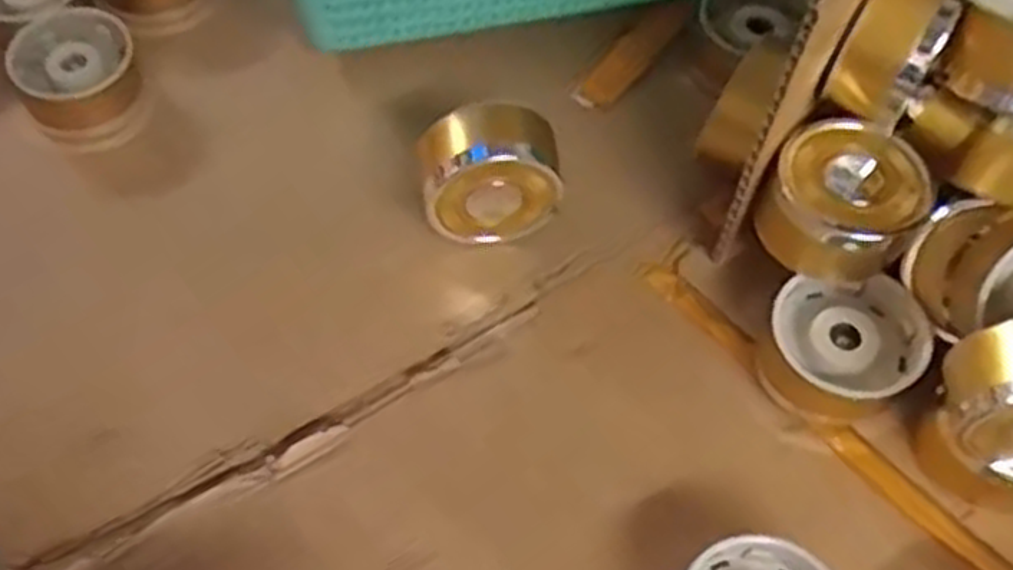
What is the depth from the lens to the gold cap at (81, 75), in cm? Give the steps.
Edge pixels: (5, 72), (141, 73)
Physical span across the line of sight ~ 7.5 cm
Span in the image = sqrt((141 - 5)**2 + (73 - 72)**2) = 136 px
Focal length ~ 980 px
Depth = focal length * physical span / span in the image = 980 * 7.5 / 136 = 54.0 cm
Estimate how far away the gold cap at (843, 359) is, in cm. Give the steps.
Edge pixels: (757, 350), (933, 350)
Physical span across the line of sight ~ 8.0 cm
Span in the image = 933 - 757 = 176 px
Depth = focal length * physical span / span in the image = 980 * 8.0 / 176 = 44.5 cm
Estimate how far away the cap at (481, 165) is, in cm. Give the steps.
Edge pixels: (419, 176), (561, 176)
Physical span across the line of sight ~ 6.9 cm
Span in the image = 561 - 419 = 142 px
Depth = focal length * physical span / span in the image = 980 * 6.9 / 142 = 47.6 cm
